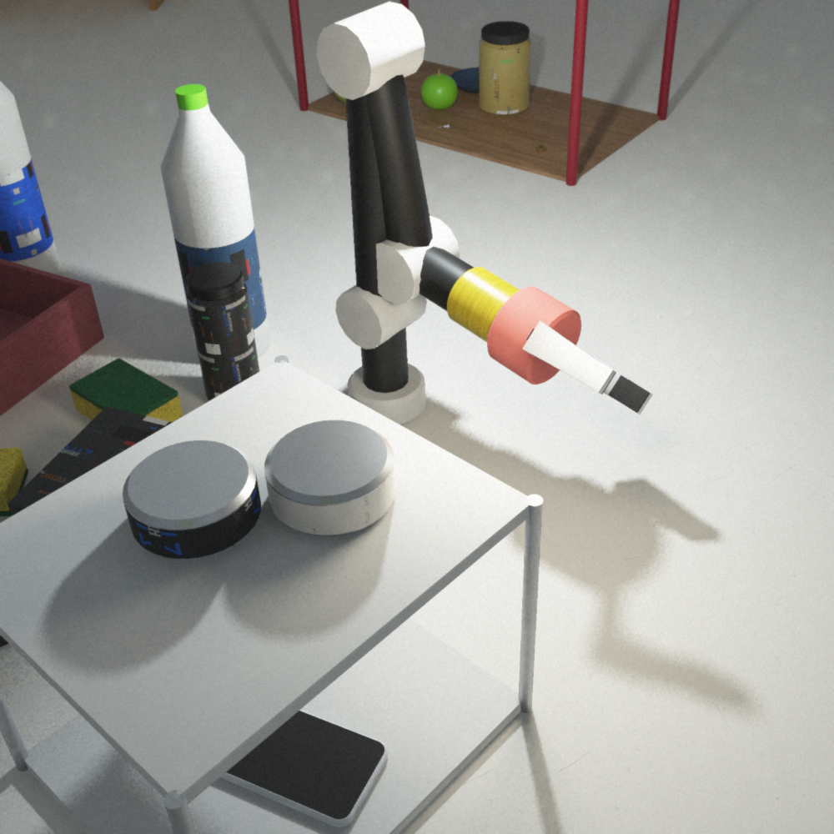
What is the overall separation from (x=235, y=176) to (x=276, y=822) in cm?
64.7

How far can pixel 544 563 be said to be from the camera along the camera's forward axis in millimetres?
962

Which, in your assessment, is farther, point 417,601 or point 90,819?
point 90,819

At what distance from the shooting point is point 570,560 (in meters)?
0.964

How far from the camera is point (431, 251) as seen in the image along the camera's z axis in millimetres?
1006

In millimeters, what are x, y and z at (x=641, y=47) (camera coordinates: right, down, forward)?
(428, -705, 2019)

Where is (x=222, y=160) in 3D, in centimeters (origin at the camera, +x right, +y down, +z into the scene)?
(-20.0, -26.3, 108.7)

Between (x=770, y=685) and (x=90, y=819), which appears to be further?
(x=770, y=685)

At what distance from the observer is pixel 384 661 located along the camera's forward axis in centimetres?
86.5

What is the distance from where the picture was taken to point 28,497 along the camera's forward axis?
967mm

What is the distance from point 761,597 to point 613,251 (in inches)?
24.23

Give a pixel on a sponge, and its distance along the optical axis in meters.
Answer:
(125, 393), 1.131 meters

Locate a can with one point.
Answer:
[330, 477]

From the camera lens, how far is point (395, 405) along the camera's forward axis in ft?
3.629

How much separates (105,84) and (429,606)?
55.96 inches

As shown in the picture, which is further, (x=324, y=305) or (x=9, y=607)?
(x=324, y=305)

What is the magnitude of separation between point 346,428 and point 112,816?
0.332 m

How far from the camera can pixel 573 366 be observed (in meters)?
0.870

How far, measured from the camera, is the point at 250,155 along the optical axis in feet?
5.535
